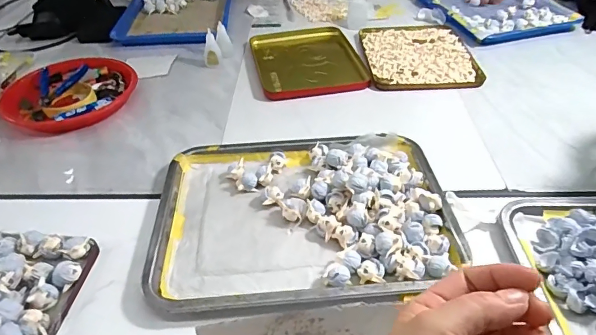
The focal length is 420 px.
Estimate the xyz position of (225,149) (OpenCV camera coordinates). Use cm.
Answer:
(-10.6, -2.7, 61.5)

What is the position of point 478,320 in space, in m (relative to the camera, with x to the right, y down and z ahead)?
(0.089, 0.075, 0.208)

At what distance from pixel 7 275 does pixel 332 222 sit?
0.345 metres

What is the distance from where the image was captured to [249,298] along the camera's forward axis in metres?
0.412

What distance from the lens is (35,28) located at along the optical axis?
1083 mm

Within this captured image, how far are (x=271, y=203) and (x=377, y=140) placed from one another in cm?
18.5

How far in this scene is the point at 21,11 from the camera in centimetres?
144.1

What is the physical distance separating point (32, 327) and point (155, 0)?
0.982m

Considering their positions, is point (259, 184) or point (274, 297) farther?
point (259, 184)

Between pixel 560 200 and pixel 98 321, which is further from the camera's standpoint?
pixel 560 200

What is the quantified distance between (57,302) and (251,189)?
24.9cm

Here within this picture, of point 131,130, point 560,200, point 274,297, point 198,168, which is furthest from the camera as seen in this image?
point 131,130

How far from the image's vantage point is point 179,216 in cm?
52.3

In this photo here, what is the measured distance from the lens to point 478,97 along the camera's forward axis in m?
0.725

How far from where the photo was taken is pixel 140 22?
3.565 ft

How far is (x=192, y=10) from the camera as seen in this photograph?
112.0 centimetres

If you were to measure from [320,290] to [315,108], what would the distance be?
0.384 metres

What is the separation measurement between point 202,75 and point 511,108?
572mm

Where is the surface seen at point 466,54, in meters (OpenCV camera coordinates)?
(0.334, -0.223, 0.834)

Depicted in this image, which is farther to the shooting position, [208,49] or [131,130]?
[208,49]

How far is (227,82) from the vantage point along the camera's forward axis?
809mm

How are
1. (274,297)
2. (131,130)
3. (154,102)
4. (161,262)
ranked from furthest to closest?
1. (154,102)
2. (131,130)
3. (161,262)
4. (274,297)

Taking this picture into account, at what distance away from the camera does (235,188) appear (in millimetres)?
562
